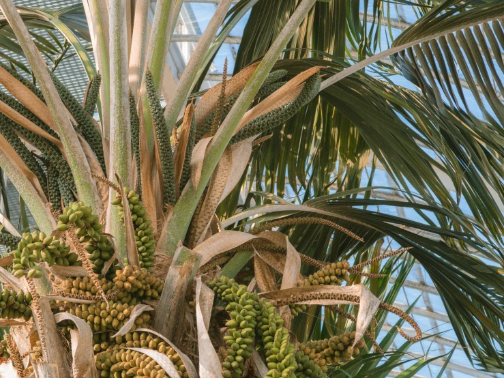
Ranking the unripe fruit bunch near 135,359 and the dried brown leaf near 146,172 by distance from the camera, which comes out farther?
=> the dried brown leaf
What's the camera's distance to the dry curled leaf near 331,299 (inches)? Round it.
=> 84 in
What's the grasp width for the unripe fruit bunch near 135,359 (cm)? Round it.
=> 10 cm
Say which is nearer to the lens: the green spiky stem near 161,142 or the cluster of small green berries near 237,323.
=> the cluster of small green berries
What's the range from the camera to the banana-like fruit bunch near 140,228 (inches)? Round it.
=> 86 in
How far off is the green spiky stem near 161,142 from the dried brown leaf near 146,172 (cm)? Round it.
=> 11 cm
